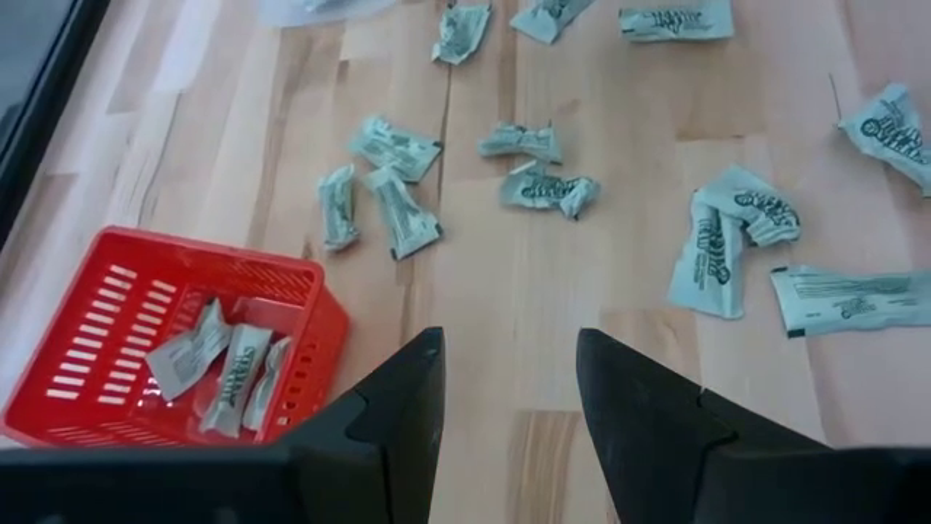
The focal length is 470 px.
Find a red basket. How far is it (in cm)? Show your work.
Location: (85, 402)
Edges: (46, 330), (330, 381)
Span in the image = sqrt((330 - 46)^2 + (381 - 330)^2) = 289 px
Real span: about 14.9 cm
Distance = focal length * real span / span in the image = 470 * 14.9 / 289 = 24.2 cm
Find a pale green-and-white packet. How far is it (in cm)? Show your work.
Location: (463, 22)
Edges: (439, 25), (482, 38)
Span in the image = sqrt((482 - 439)^2 + (38 - 25)^2) = 45 px
Real span: about 3.1 cm
Distance = focal length * real span / span in the image = 470 * 3.1 / 45 = 32.4 cm
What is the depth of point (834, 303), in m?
0.20
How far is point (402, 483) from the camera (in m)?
0.07
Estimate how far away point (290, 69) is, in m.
0.35
